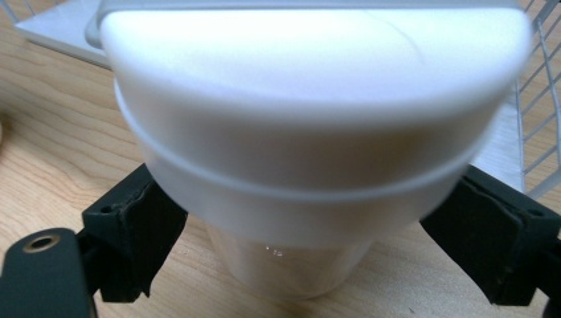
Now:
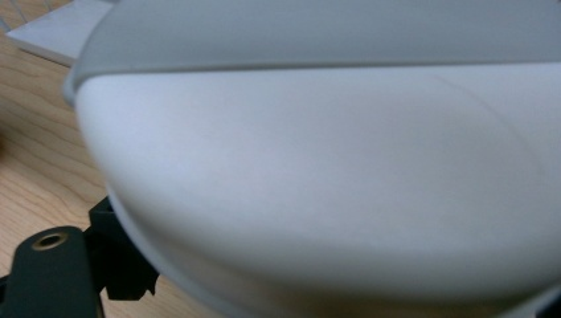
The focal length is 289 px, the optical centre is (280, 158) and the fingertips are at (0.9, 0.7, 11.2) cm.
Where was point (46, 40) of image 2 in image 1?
[53, 31]
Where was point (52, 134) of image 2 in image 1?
[58, 117]
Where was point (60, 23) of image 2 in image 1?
[65, 15]
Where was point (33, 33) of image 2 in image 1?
[40, 25]
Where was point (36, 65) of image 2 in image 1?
[42, 55]
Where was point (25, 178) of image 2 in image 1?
[33, 155]
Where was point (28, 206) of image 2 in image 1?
[35, 179]
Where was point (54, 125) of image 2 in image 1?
[60, 108]
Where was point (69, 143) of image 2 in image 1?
[74, 125]
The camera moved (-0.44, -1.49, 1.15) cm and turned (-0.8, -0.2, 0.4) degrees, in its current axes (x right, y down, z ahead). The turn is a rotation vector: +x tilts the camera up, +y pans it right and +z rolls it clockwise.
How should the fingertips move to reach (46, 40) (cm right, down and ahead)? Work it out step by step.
Same point in image 1: (53, 31)
Lens distortion: small
Corrected for the turn = (53, 31) rotated by (0.8, 0.2, -0.4) degrees = (52, 28)
Shift in y = 28 - 40 = -12 px
Pixels from centre = 28 - 158 = -130 px
Depth = (focal length * move down - pixels from centre * move ahead) / shift = (289 * (-1.49) - (-130) * 1.15) / (-12) = (-430.61 - (-149.5)) / (-12) = -281.11 / (-12) = 23.4 cm
Right of the camera ≈ -19.1 cm
Down from the camera ≈ -9.7 cm
Offset = (right, down, depth) - fingertips = (-19.1, -9.7, 23.4) - (0.9, 0.7, 11.2) = (-20.0, -10.4, 12.2) cm
Between the fingers? no
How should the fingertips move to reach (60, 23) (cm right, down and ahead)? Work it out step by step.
Same point in image 1: (65, 15)
Lens distortion: small
Corrected for the turn = (65, 15) rotated by (0.8, 0.2, -0.4) degrees = (64, 12)
Shift in y = 12 - 23 = -11 px
Pixels from centre = 12 - 158 = -146 px
Depth = (focal length * move down - pixels from centre * move ahead) / shift = (289 * (-1.49) - (-146) * 1.15) / (-11) = (-430.61 - (-167.9)) / (-11) = -262.71 / (-11) = 23.9 cm
Right of the camera ≈ -18.4 cm
Down from the camera ≈ -11.3 cm
Offset = (right, down, depth) - fingertips = (-18.4, -11.3, 23.9) - (0.9, 0.7, 11.2) = (-19.3, -12.0, 12.7) cm
Between the fingers? no
